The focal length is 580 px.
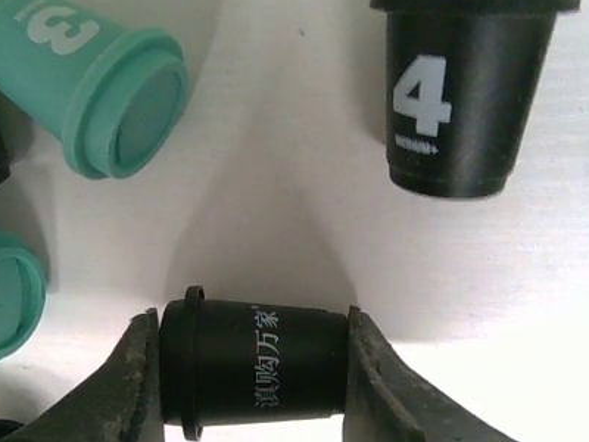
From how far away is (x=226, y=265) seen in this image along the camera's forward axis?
0.489 feet

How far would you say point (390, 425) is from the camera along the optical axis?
8.8 cm

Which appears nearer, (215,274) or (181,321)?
(181,321)

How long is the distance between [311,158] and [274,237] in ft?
0.07

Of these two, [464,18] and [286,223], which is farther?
[286,223]

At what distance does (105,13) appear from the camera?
136mm

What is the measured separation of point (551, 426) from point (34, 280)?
5.42 inches

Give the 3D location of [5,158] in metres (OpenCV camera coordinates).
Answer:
(-0.074, -0.016, 0.140)

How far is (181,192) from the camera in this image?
0.476 ft

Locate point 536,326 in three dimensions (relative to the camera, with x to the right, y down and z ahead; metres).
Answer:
(0.057, 0.025, 0.143)

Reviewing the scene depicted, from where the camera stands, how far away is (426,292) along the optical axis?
14.5 centimetres

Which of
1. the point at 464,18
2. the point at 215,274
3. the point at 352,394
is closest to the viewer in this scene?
the point at 464,18

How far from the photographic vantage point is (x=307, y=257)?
146mm

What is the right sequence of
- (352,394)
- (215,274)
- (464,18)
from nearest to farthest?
1. (464,18)
2. (352,394)
3. (215,274)

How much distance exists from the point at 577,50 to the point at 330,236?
66 mm

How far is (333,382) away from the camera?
5.27 inches

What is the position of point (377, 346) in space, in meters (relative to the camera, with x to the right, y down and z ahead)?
(0.017, 0.026, 0.119)

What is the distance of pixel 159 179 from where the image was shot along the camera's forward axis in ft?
0.48

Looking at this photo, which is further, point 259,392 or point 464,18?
point 259,392

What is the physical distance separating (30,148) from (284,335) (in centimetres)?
8.3

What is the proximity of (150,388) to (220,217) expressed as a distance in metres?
0.05

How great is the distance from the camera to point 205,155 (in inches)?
5.60

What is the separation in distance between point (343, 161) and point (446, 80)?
3.7 cm
